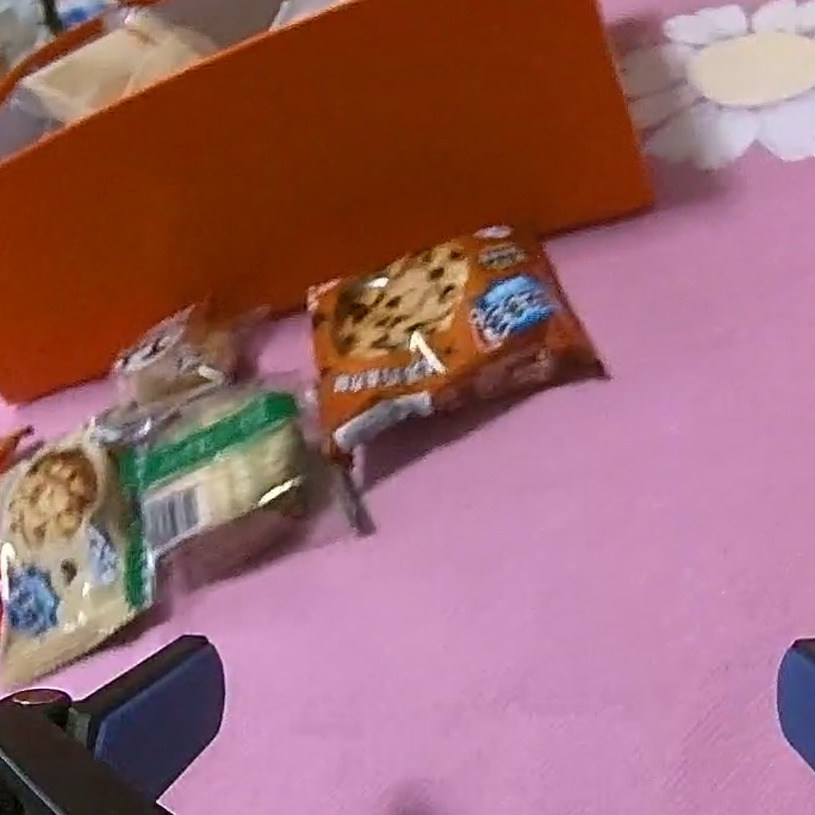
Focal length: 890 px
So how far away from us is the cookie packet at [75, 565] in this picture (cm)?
25.0 centimeters

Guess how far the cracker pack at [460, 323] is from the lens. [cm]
24.8 centimeters

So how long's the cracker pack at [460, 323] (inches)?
2.9 inches

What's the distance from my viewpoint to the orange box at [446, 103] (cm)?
25.7 centimeters

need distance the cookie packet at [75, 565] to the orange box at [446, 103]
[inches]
7.2 inches

